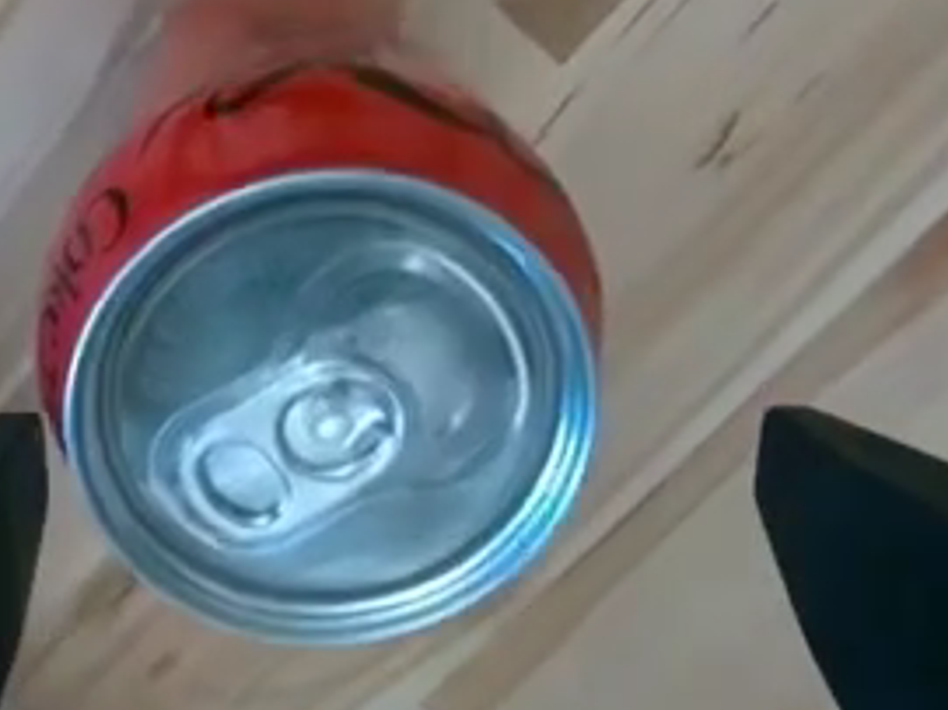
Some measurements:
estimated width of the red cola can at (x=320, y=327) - 0.061 meters
